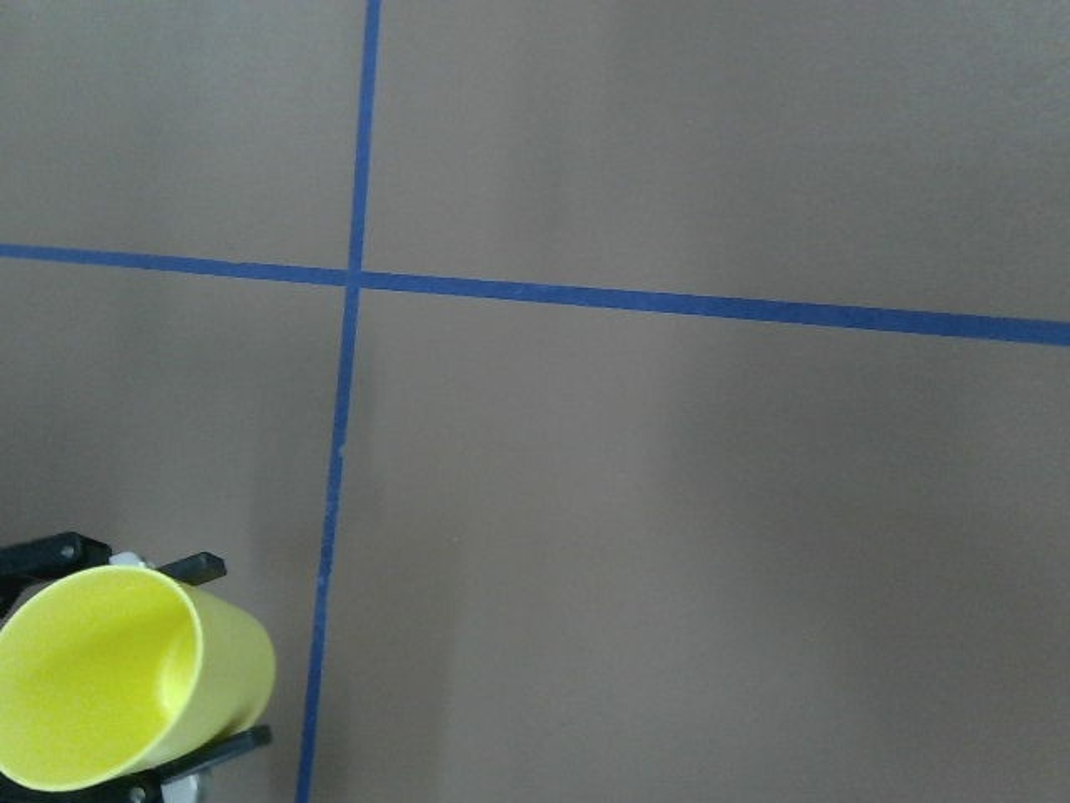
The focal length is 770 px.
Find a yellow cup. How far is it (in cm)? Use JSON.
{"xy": [131, 668], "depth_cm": 31.5}
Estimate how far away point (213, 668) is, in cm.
27.7
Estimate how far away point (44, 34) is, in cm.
57.5
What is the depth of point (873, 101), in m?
0.351
